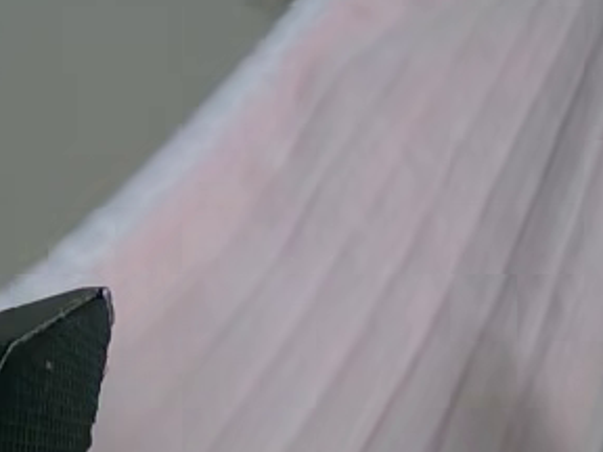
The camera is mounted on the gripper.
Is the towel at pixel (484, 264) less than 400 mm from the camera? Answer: yep
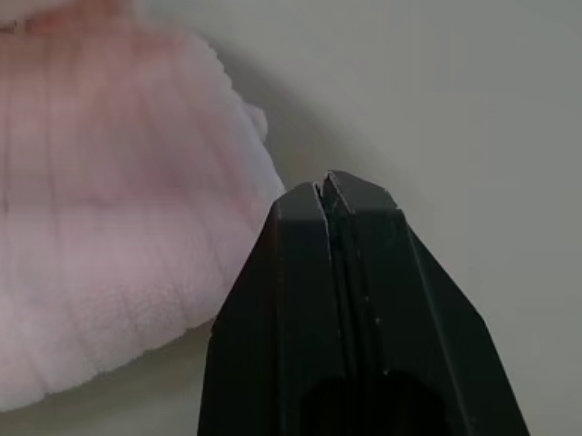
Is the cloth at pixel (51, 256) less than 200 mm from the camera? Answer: yep
